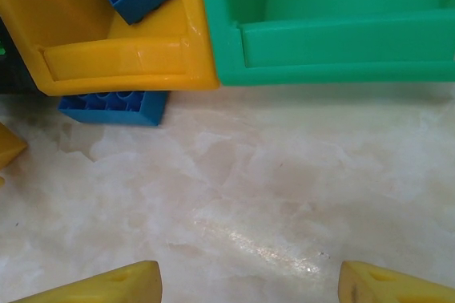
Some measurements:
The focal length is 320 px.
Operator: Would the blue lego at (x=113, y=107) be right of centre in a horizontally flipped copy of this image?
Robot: Yes
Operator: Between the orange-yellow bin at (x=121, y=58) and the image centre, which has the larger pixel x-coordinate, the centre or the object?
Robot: The centre
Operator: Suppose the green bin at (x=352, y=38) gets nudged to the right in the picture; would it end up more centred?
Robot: No
